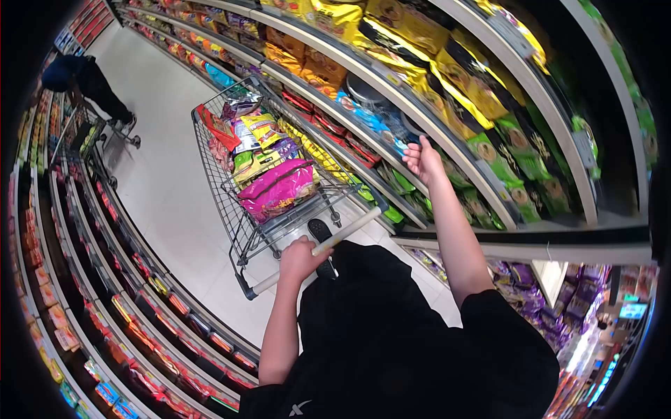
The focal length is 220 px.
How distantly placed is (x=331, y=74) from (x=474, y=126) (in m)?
0.509

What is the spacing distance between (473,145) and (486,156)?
0.047 m

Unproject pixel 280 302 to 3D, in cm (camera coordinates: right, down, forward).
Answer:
(-13.9, 22.0, 47.5)

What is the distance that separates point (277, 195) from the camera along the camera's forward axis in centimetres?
67.8

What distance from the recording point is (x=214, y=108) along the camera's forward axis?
79.8 centimetres

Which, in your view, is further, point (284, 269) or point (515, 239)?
point (515, 239)

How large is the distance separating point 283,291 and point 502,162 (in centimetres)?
65.6

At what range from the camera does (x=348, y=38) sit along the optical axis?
44.3 centimetres

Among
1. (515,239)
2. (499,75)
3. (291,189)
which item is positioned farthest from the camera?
(515,239)

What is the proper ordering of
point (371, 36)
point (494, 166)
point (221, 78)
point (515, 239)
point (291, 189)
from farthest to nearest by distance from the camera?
point (221, 78), point (515, 239), point (291, 189), point (494, 166), point (371, 36)

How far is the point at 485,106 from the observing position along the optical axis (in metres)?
0.357

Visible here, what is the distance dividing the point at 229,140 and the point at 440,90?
0.842 meters

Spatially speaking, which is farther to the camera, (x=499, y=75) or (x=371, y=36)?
(x=371, y=36)

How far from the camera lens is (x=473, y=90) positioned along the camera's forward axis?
1.126ft

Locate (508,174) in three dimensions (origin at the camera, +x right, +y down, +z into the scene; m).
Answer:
(0.467, -0.102, 0.445)

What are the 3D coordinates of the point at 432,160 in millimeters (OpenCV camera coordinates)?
(242, -131, 507)

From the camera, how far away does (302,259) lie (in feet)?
1.796

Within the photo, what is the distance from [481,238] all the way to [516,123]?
110.3 centimetres

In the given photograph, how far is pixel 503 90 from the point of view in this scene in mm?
278

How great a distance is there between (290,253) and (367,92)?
54.1 cm

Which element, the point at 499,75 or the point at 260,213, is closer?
the point at 499,75

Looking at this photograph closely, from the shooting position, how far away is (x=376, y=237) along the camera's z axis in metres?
1.612

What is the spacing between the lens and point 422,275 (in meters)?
1.488
